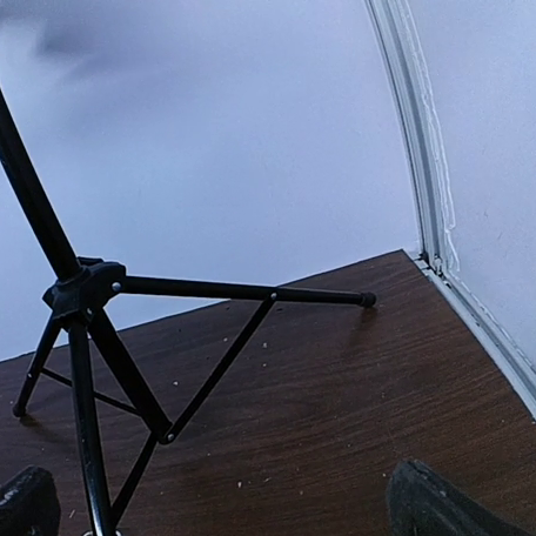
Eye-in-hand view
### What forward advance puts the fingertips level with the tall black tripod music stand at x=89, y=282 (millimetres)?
about 176 mm

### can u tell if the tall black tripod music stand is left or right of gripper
left

